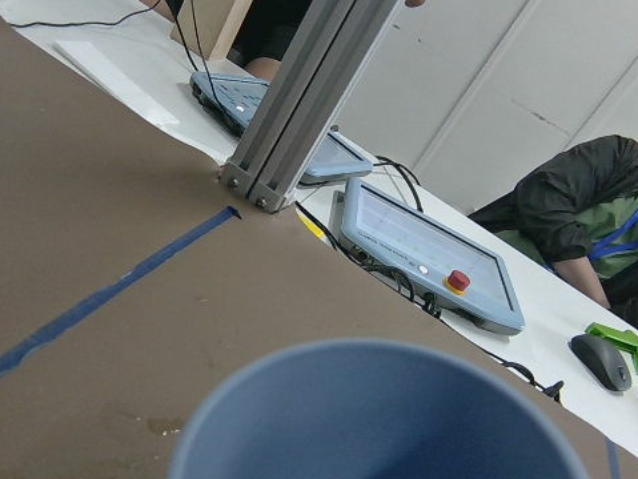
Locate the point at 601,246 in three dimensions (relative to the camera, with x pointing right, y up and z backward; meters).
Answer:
(0.646, -0.017, -1.425)

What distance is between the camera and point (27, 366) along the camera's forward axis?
315 mm

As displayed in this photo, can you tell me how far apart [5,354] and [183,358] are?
101 mm

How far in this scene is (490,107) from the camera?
7.675 ft

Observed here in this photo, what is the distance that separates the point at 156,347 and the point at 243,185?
23.0 cm

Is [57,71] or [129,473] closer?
[129,473]

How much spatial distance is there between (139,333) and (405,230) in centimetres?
61.3

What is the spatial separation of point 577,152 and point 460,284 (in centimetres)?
80.2

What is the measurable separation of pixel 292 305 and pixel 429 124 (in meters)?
2.056

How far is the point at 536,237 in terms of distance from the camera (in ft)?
4.591

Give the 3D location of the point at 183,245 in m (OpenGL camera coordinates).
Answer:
(-0.105, -0.005, -0.472)

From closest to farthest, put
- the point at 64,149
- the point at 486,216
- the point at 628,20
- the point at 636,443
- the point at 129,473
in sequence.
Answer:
the point at 129,473 < the point at 64,149 < the point at 636,443 < the point at 486,216 < the point at 628,20

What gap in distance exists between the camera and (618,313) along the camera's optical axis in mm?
1325

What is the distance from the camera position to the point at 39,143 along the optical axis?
0.485m

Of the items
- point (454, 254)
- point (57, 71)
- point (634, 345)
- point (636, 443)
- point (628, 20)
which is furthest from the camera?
point (628, 20)

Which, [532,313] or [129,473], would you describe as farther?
[532,313]

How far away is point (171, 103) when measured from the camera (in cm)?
94.5

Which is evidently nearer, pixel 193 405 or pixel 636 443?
pixel 193 405

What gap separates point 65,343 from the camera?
13.33 inches

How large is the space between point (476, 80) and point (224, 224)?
6.561 feet

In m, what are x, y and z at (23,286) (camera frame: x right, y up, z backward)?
(-0.173, -0.028, -0.356)

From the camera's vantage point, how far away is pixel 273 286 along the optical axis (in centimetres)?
49.3

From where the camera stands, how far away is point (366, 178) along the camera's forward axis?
42.40 inches
